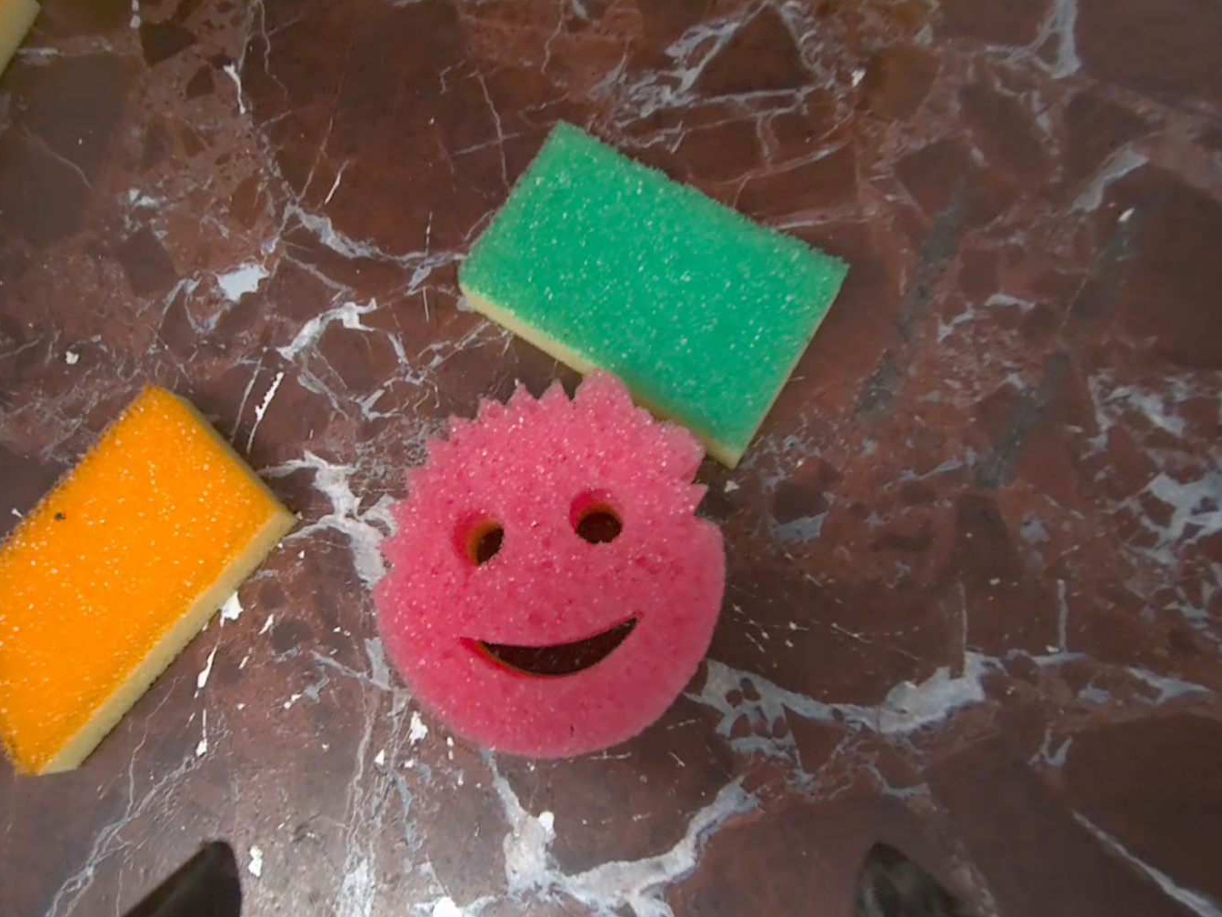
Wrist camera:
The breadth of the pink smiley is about 0.101 metres.
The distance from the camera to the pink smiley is 0.178 metres.
